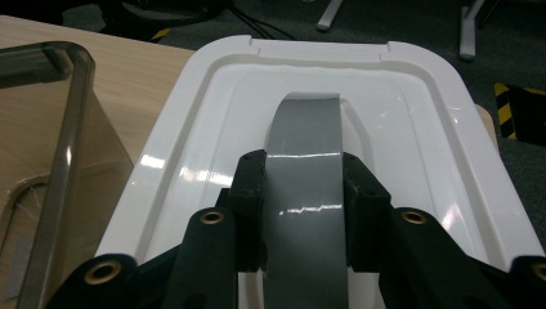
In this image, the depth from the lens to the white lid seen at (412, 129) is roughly 14.2 cm.
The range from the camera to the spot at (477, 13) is 159.3 cm.
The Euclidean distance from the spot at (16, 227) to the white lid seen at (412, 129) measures 34.3 cm.
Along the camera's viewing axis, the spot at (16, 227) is 26.1 cm out.
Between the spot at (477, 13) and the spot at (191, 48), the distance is 163.2 cm.
